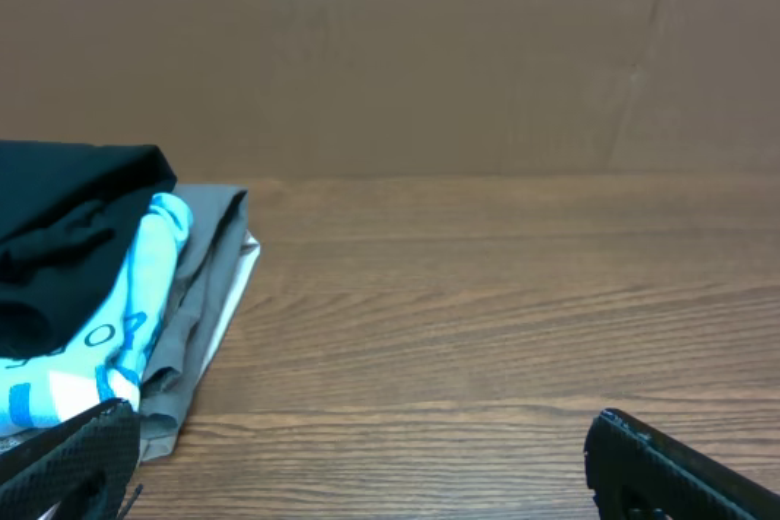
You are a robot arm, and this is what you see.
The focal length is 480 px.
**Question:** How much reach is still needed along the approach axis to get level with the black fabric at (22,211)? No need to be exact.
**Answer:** 183 millimetres

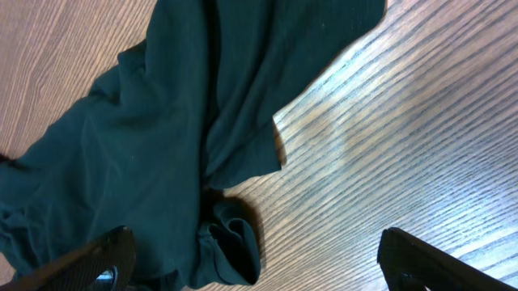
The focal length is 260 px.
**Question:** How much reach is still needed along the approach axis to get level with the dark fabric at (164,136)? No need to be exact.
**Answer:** 143 millimetres

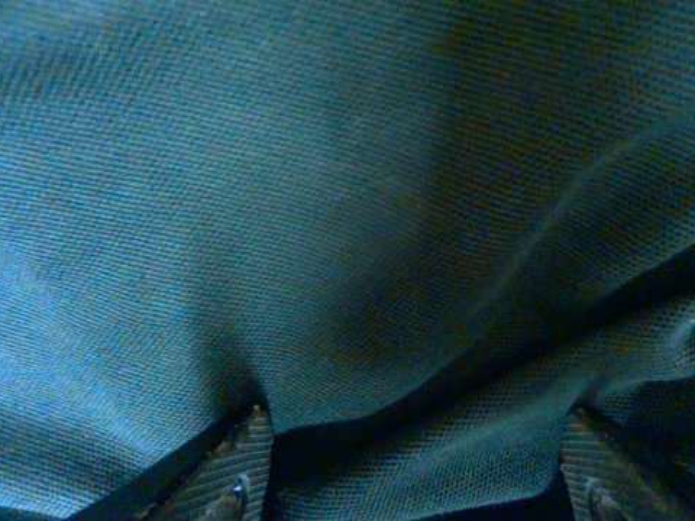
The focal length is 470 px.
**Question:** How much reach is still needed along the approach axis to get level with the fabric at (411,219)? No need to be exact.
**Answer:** 7 millimetres

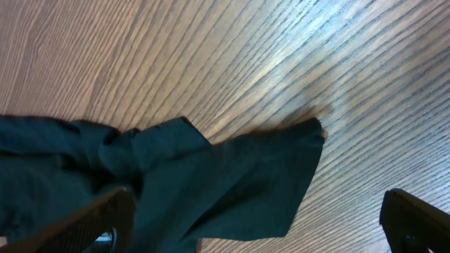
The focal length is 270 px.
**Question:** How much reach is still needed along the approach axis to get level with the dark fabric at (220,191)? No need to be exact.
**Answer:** 106 millimetres

